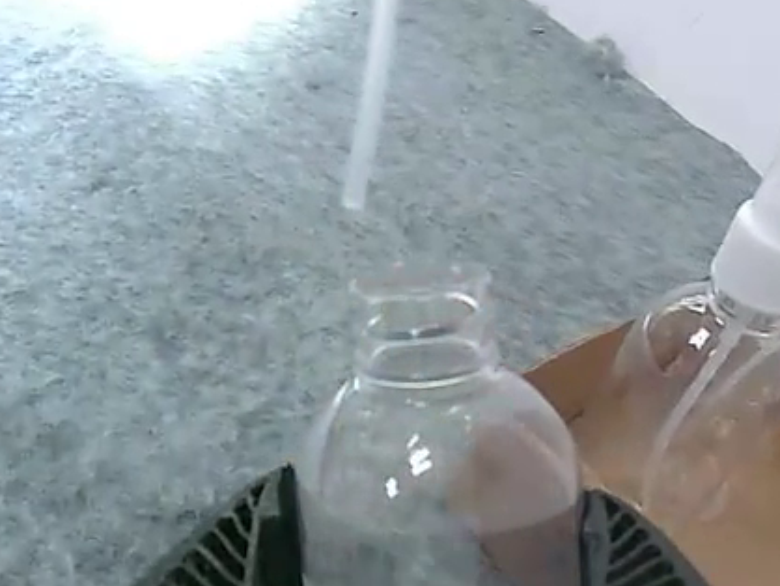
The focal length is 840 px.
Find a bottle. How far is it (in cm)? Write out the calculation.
Position in the image: (439, 465)
Endpoints: (303, 525), (575, 525)
Span in the image = 575 - 303 = 272 px
Physical span: about 4.1 cm
Depth = focal length * physical span / span in the image = 840 * 4.1 / 272 = 12.7 cm
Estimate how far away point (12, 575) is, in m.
0.216
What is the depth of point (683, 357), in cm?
20.9
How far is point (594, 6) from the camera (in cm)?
53.1
